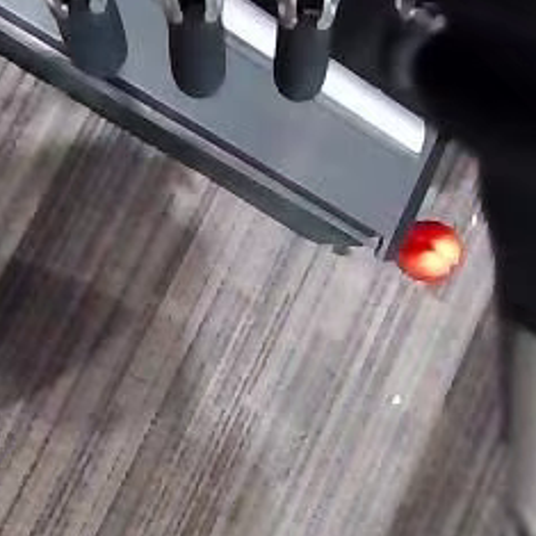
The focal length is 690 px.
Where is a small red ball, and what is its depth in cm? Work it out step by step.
Pixel: (429, 252)
Endpoints: (415, 282), (446, 221)
Apparent size = √((446 - 415)² + (282 - 221)²) = 68 px
Real size ≈ 6.3 cm
Distance from the camera = focal length · real size / apparent size = 690 · 6.3 / 68 = 63.9 cm
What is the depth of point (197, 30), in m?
0.169
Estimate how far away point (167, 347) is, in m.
0.601
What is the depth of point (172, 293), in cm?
60.1
